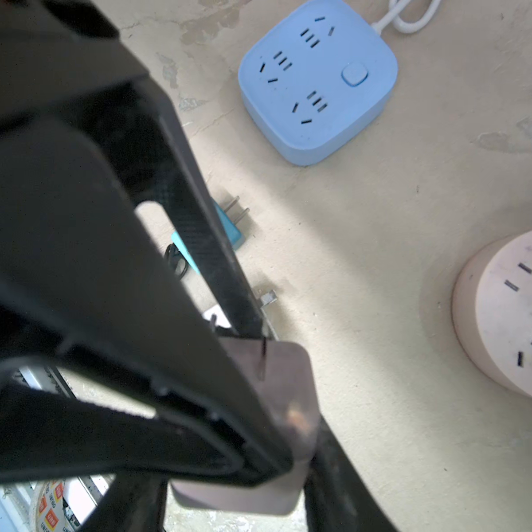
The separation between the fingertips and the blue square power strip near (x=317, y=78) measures 227 millimeters.
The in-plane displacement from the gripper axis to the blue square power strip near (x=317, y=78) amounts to 60 millimeters to the right and 104 millimeters up.
